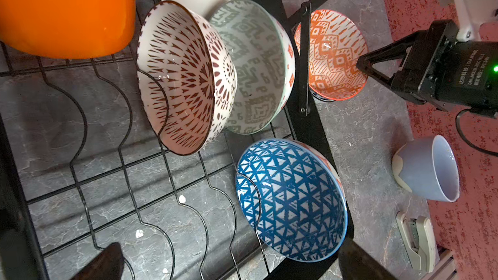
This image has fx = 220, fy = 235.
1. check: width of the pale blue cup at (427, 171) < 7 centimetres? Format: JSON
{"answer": false}
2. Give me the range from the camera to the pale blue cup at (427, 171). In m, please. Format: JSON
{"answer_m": 0.395}
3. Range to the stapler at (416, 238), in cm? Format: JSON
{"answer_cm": 42.3}
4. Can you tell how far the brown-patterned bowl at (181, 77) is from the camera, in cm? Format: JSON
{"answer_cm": 22.7}
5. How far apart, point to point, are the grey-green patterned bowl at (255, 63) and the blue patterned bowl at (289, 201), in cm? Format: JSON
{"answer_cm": 15.0}
